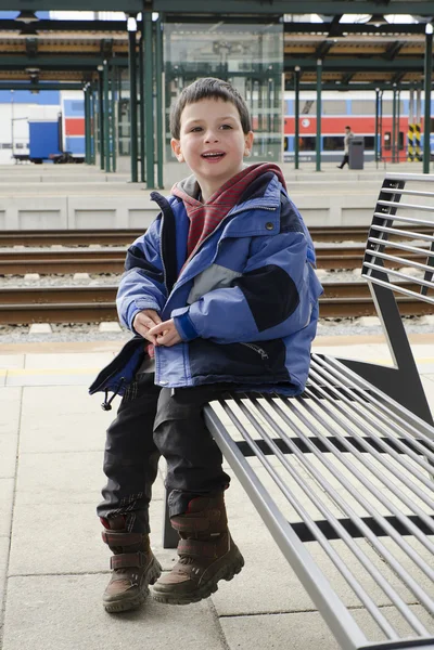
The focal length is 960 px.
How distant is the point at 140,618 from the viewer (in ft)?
8.11

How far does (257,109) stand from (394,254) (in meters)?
7.35

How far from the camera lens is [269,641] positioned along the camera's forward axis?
7.56ft

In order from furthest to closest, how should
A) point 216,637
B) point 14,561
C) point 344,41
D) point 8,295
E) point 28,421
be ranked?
point 344,41
point 8,295
point 28,421
point 14,561
point 216,637

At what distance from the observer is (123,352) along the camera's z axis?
264 centimetres

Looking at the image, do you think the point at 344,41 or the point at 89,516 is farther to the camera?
the point at 344,41

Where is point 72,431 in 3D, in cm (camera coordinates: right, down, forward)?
(-62, 46, 410)

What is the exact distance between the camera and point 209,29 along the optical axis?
1736 centimetres

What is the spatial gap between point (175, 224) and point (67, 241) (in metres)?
9.51

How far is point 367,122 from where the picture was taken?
46312 millimetres

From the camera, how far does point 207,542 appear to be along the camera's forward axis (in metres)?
2.45

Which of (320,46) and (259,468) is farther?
(320,46)

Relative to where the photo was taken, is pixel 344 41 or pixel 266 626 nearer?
pixel 266 626

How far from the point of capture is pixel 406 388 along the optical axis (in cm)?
316

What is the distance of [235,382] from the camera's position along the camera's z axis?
249 centimetres

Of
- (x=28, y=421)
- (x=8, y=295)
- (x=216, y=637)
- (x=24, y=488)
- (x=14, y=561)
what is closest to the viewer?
(x=216, y=637)

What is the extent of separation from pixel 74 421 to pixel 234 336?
6.57ft

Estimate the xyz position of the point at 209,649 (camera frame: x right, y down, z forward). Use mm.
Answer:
(-17, 766, 2256)

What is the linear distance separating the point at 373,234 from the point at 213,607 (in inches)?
61.1

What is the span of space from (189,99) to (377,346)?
347 centimetres

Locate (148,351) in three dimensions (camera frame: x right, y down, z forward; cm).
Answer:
(-19, 7, 264)

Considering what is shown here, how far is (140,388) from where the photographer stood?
263 centimetres

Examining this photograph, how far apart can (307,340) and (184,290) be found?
0.35m
